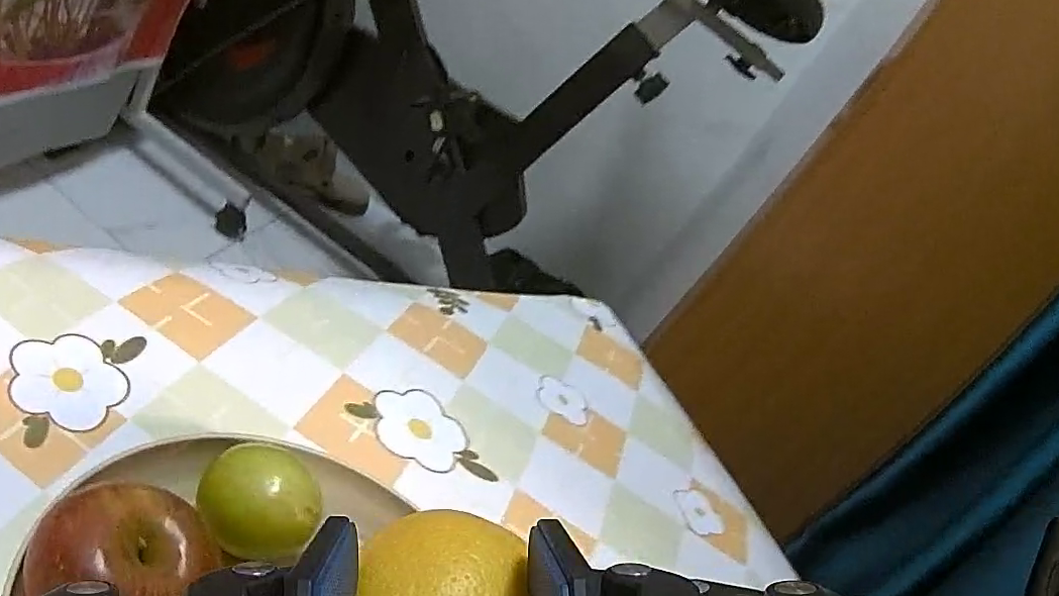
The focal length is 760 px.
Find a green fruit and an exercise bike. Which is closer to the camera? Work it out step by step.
Green fruit: at (260, 504), depth ≈ 26.2 cm
Exercise bike: at (272, 38), depth ≈ 115.2 cm
Depths: 26.2 < 115.2
Answer: green fruit
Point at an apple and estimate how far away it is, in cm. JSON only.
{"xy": [142, 540], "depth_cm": 20.9}
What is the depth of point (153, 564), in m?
0.207
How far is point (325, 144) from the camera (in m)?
1.365
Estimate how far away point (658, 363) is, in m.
0.864
